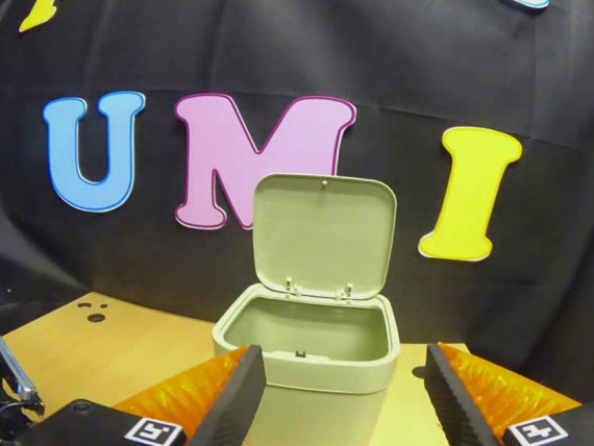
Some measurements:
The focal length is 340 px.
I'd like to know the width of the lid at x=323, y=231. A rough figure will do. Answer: 19 centimeters
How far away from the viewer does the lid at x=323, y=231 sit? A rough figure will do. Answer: 45 centimeters
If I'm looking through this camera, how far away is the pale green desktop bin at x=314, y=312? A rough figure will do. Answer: 50 centimeters
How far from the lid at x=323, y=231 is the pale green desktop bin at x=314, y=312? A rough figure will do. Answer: 16 centimeters
